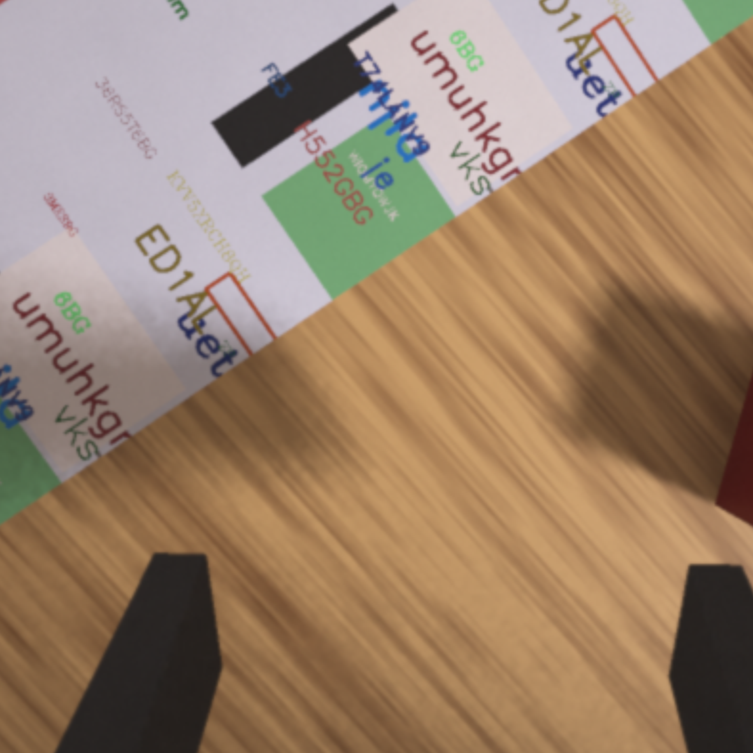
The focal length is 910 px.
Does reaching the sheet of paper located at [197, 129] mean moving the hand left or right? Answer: left
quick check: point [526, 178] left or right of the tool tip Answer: right
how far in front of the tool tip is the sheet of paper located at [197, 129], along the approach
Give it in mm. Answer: 78 mm
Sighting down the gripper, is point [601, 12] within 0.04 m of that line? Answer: nope
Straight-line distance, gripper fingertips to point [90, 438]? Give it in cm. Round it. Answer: 9 cm
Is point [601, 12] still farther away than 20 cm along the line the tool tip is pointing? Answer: nope
